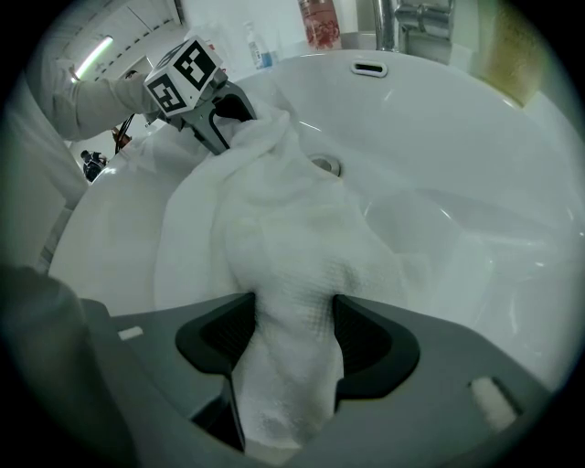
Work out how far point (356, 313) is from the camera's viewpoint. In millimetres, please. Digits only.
66
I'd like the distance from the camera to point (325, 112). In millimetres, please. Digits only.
195
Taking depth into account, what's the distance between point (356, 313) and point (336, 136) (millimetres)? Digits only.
239
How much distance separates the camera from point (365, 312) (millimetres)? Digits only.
63
